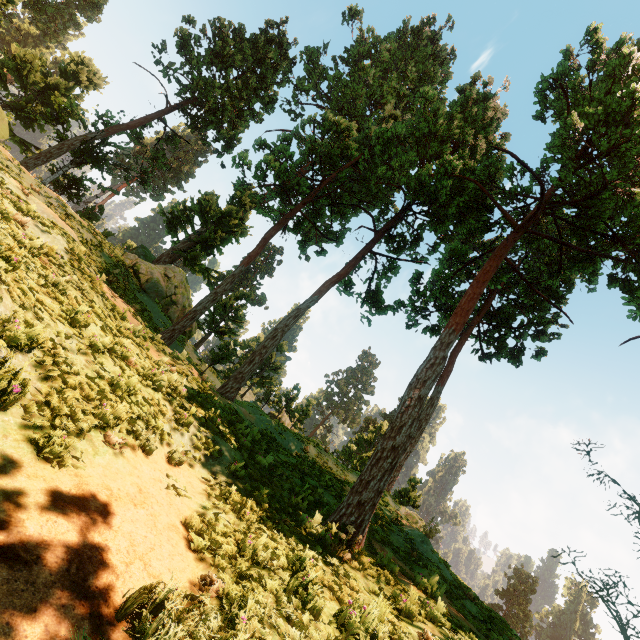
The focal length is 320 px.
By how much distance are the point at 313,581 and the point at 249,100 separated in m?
37.9

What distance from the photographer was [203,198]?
2789 centimetres

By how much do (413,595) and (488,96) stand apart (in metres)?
30.3

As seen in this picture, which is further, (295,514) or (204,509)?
(295,514)

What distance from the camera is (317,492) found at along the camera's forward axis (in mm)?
10945

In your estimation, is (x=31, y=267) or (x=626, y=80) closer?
(x=31, y=267)

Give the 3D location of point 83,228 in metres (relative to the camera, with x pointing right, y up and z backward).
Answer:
(-12.96, 5.01, -17.53)

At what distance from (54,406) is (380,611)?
20.8 feet

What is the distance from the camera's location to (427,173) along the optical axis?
17.4m

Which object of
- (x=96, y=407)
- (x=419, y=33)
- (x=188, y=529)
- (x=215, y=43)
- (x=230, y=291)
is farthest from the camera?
(x=230, y=291)

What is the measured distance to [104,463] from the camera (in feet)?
16.9

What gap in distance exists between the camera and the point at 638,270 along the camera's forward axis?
13305 mm

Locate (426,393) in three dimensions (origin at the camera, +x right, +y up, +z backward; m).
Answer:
(3.43, -2.37, -10.30)

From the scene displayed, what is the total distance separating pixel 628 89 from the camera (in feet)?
46.3

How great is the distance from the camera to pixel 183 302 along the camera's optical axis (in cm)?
2464

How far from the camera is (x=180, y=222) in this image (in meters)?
28.4

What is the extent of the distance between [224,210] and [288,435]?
20.8 metres

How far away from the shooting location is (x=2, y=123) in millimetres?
18453

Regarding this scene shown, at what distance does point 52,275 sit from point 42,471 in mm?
5578

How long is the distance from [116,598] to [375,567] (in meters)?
6.16

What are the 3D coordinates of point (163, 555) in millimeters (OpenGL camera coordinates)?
(-2136, -3214, -4367)

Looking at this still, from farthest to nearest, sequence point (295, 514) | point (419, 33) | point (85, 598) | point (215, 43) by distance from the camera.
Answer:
point (419, 33) > point (215, 43) > point (295, 514) > point (85, 598)

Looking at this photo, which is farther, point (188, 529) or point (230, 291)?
point (230, 291)
